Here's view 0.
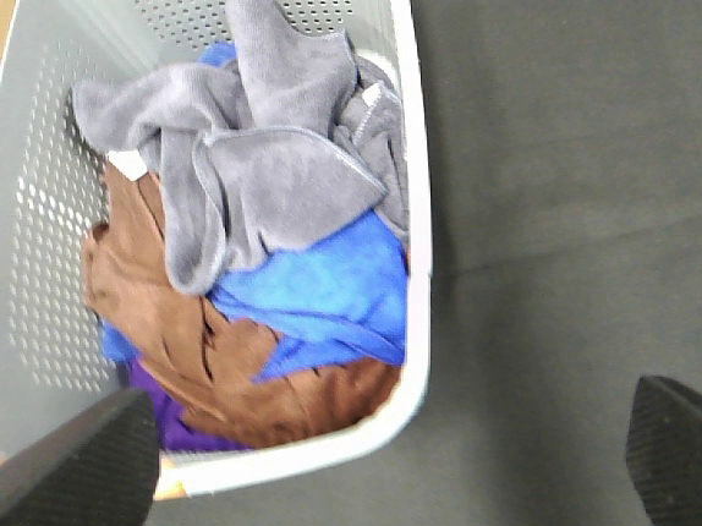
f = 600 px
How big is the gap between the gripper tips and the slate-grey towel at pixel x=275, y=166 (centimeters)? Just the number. 32.8
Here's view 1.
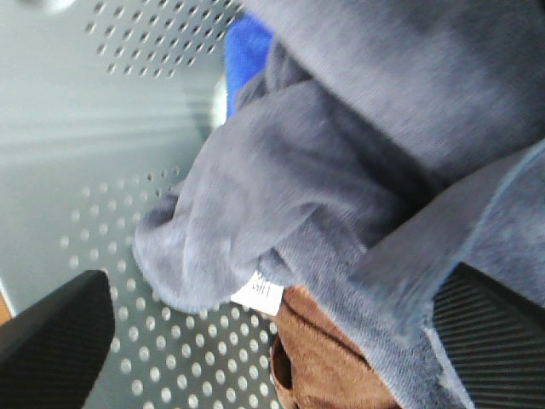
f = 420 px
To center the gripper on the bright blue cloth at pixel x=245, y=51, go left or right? left
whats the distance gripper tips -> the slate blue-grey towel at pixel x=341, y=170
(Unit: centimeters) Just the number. 6.2
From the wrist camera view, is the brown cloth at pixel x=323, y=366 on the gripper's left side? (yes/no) No
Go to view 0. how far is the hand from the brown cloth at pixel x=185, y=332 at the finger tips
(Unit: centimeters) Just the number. 35.1
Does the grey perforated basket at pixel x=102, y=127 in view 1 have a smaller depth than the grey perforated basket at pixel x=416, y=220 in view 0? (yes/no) Yes
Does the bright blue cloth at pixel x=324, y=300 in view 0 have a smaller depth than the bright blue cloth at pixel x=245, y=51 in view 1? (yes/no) No
